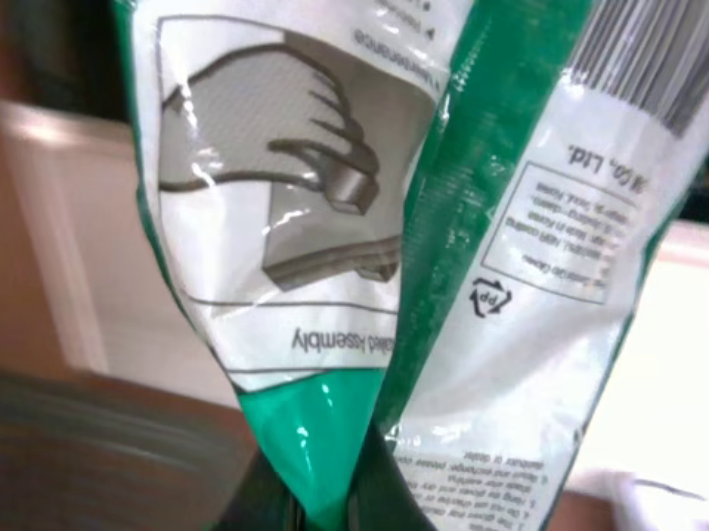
Q1. Let me know the depth of the point at [42, 261]. (in centimeters)
A1. 63.7

Q2. What distance separates the point at [101, 165] from the camera in centimeters?
A2. 58.1

Q3. The point at [2, 298] or the point at [352, 449], which one's closer?
A3. point at [352, 449]

Q4. Who is nearer to the camera, the point at [135, 462] or the point at [164, 379]?
A4. point at [135, 462]

Q5. how far is it the point at [2, 298] to the point at [164, 379]
(in centimeters)
A5. 25.2

Q6. Let me know the depth of the point at [77, 267]. (in centimeters)
A6. 66.3

Q7. What's the 3D distance the point at [101, 165] to the point at [352, 449] in centimeters?
A7. 61.9

